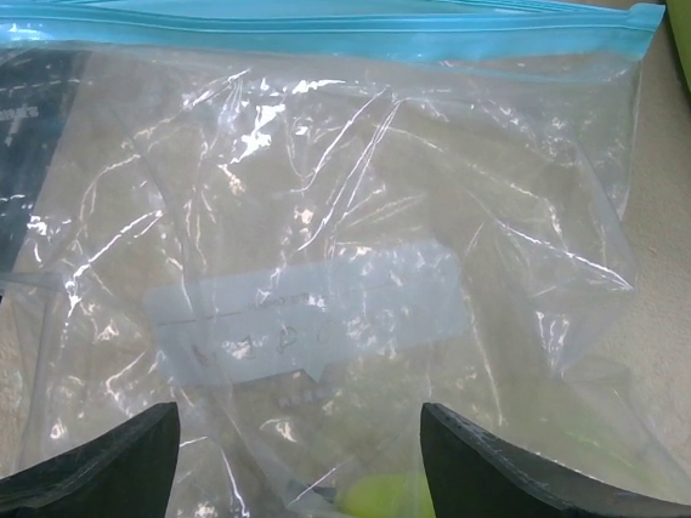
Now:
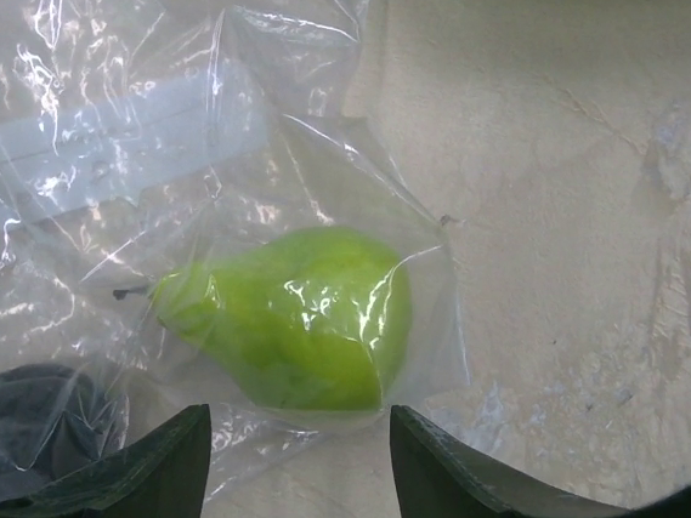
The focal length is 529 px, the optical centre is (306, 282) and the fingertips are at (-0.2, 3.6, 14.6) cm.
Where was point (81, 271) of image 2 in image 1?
[252, 445]
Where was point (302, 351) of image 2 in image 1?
out of view
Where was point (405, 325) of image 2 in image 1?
out of view
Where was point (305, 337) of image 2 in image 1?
out of view
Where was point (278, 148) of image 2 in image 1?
[472, 343]
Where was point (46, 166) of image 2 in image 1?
[236, 327]
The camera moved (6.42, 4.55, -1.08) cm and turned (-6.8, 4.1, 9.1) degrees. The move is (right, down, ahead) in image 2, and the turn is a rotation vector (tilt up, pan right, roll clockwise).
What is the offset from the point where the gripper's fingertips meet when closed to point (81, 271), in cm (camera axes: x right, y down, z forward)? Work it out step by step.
Match in image 1: (252, 445)
Lens distortion: small
Without the rotation = (252, 445) rotated by (6.8, -4.1, -9.1) degrees = (237, 389)
Disparity in x = 237 − 81 = 156 px
Pixels from centre = 237 − 306 = -69 px
Depth = (focal length × move right − pixels from centre × move ahead) / disparity = (529 × 6.42 − (-69) × (-1.08)) / 156 = (3396.18 − 74.52) / 156 = 3321.66 / 156 = 21.3 cm
Right of the camera = (x − centre x) × depth / focal length = (81 − 306) × 21.3 / 529 = -9.1 cm
Down from the camera = (y − centre y) × depth / focal length = (271 − 282) × 21.3 / 529 = -0.4 cm
From the fingertips = (right, down, depth) − fingertips = (-9.1, -0.4, 21.3) − (-0.2, 3.6, 14.6) = (-8.9, -4.0, 6.7) cm
Between the fingers? no
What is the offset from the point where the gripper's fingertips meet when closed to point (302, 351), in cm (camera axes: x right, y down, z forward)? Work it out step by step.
Match in image 1: out of view, so can't triangulate
Depth ≈ 15.6 cm
Right of the camera = (x − centre x) × depth / focal length = (302 − 306) × 15.6 / 529 = -0.1 cm
Down from the camera = (y − centre y) × depth / focal length = (351 − 282) × 15.6 / 529 = 2.0 cm
From the fingertips = (right, down, depth) − fingertips = (-0.1, 2.0, 15.6) − (-0.2, 3.6, 14.6) = (0.1, -1.6, 1.0) cm
Between the fingers? no
